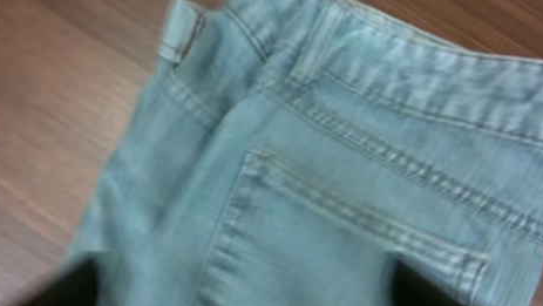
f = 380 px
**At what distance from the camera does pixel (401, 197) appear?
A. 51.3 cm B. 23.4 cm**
B

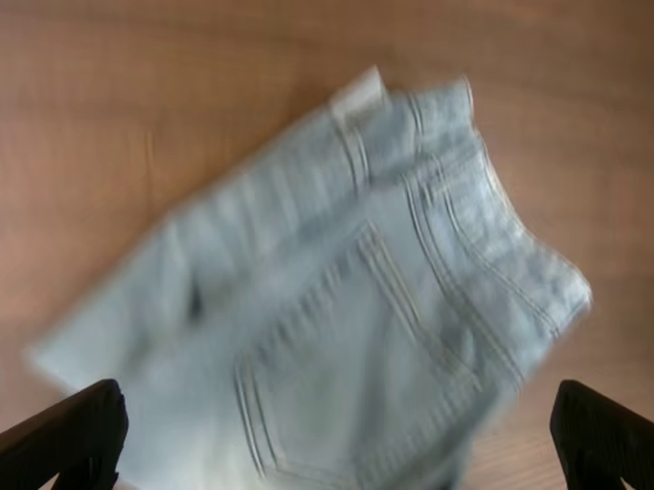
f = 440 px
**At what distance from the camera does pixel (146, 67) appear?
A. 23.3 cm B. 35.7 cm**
A

